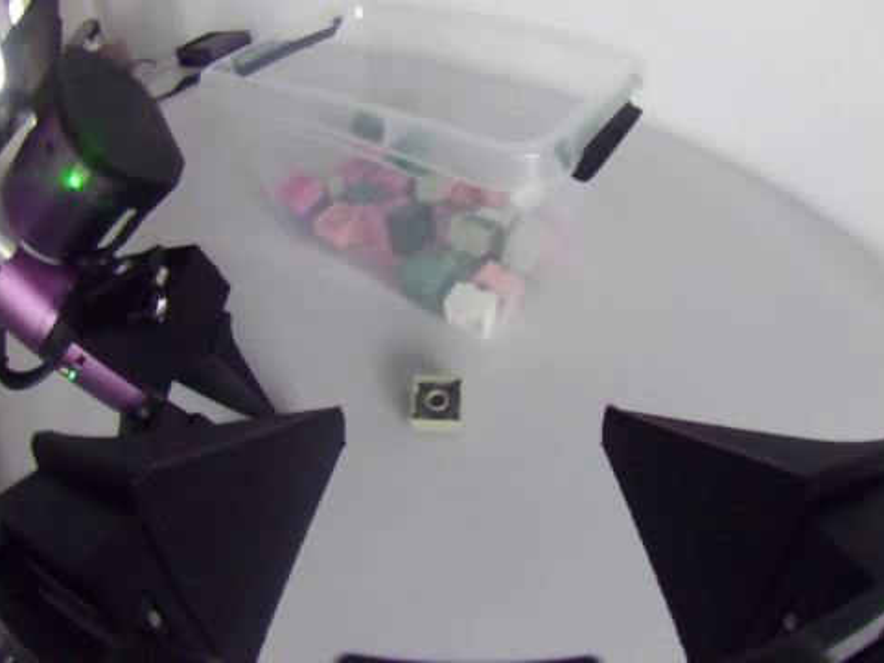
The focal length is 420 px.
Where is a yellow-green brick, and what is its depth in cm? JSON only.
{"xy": [441, 400], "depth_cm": 25.9}
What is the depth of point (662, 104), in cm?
50.3
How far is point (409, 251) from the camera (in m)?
0.27
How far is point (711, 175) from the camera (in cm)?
46.6
